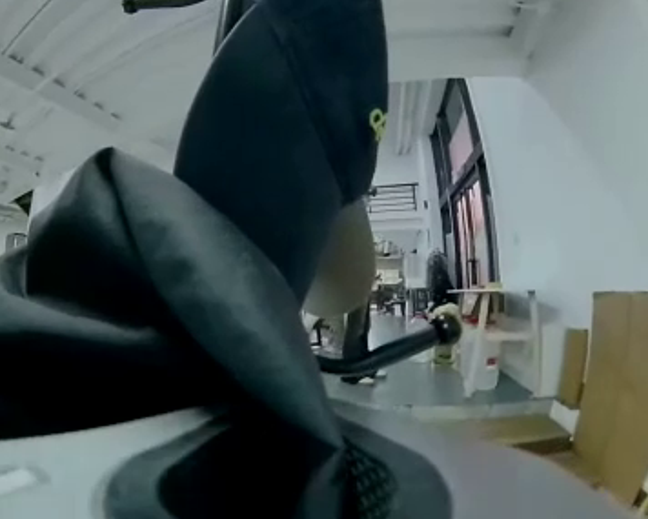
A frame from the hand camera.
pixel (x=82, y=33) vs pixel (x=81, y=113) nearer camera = Pixel (x=82, y=33).
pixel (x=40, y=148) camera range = 2.24m.
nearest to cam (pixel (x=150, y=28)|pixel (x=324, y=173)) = Pixel (x=324, y=173).
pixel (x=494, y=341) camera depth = 1.82m.
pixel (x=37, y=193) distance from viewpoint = 2.51m.
